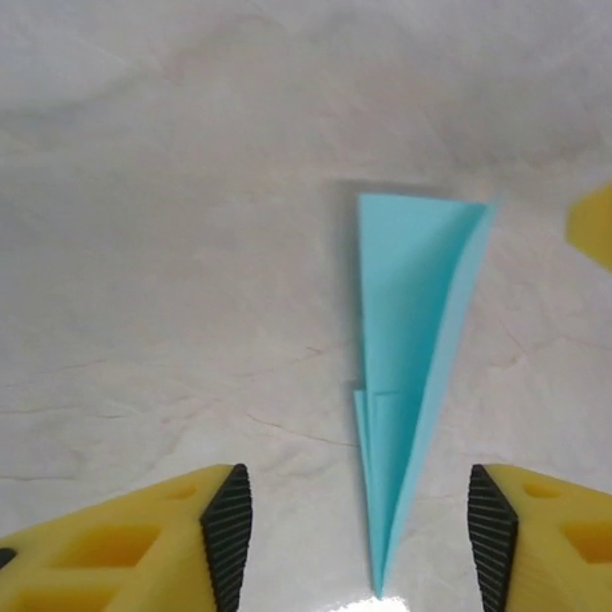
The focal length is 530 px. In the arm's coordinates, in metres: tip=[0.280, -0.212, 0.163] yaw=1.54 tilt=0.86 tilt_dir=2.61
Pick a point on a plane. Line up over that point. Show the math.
Plane: pixel (410, 344)
Where the gripper would land: (183, 463)
Gap right in the image ≈ 0.109 m
Gap up in the image ≈ 0.057 m
Image right, in the arm's axes = (cos(yaw), sin(yaw)) = (cos(1.54), sin(1.54)) = (0.031, 1.000)
Image up, in the arm's axes = (-sin(yaw), cos(yaw)) = (-1.000, 0.031)
Move = gap right × image right + gap up × image up = 0.109 × (0.031, 1.000) + 0.057 × (-1.000, 0.031) = (-0.054, 0.111) m
Target = tip + move = (0.280, -0.212) + (-0.054, 0.111) = (0.226, -0.101) m
Distance to move = √((-0.054)² + 0.111²) = 0.123 m
Lined up before the move (within 0.02 m)? 0.123 ≥ 0.02, so no
